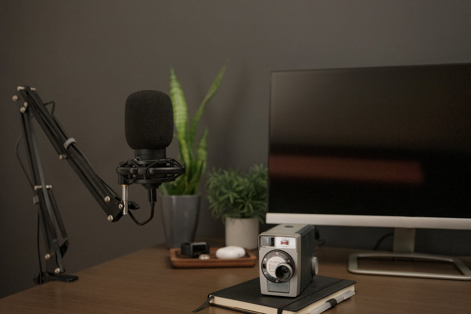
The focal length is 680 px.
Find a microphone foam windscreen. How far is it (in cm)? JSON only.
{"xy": [149, 120], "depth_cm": 108.9}
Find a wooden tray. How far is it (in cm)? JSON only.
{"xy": [211, 261], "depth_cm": 137.9}
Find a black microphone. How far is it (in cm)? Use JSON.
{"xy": [148, 144], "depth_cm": 108.6}
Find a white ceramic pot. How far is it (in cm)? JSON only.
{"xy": [242, 232], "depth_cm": 151.7}
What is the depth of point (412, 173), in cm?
135.2
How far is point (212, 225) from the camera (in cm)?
172.0
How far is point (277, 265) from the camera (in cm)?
111.1
